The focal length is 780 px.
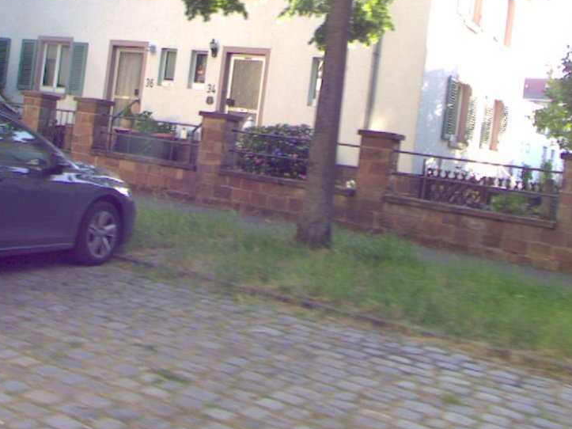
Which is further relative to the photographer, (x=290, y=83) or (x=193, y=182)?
(x=290, y=83)

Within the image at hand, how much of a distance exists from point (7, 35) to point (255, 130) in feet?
30.8

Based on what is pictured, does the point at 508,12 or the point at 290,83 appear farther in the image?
the point at 508,12

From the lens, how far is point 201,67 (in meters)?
18.8

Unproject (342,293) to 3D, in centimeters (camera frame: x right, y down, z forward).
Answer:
(48, 66, 699)

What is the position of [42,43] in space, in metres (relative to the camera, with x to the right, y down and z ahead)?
(-6.69, -4.53, 20.80)

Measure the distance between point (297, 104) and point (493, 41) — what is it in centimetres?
609

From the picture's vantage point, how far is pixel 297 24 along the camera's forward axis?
55.9 ft

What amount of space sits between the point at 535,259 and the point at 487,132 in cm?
1001

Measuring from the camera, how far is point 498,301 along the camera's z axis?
23.8 ft

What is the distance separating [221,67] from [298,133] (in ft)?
10.4

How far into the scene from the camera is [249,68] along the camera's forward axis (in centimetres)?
1787

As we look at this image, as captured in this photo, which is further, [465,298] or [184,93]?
[184,93]

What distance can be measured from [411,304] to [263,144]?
9.71m

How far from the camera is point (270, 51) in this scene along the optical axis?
1745 cm

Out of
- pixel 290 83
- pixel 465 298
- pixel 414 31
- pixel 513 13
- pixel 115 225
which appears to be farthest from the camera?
pixel 513 13

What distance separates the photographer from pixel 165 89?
18.8 metres

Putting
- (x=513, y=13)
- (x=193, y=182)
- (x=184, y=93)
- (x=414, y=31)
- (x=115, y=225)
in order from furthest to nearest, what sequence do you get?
(x=513, y=13), (x=184, y=93), (x=414, y=31), (x=193, y=182), (x=115, y=225)

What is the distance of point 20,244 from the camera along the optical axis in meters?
6.51

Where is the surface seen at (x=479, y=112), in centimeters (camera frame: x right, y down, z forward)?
(480, -245, 1973)

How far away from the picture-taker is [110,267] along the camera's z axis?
7.39m

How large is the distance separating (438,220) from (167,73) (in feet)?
31.8

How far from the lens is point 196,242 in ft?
26.5
